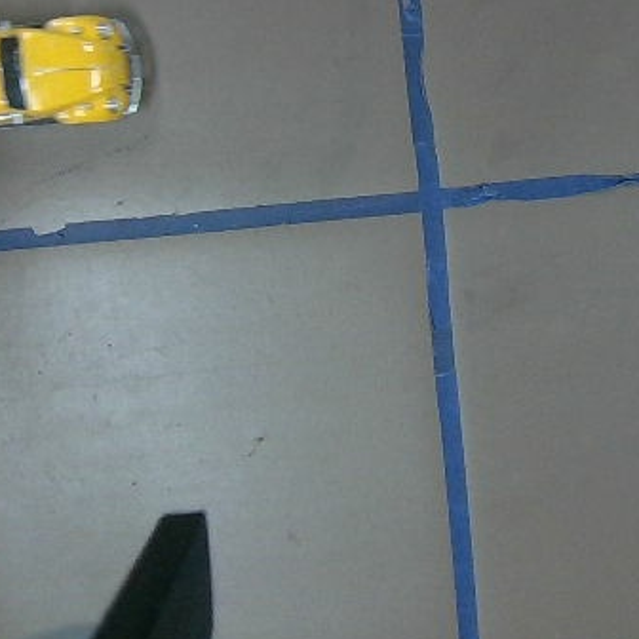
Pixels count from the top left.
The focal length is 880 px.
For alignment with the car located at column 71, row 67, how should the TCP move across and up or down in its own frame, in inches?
The gripper should go 6.3 inches left and 3.9 inches up.

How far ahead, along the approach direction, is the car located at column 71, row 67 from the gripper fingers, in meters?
0.236 meters ahead.

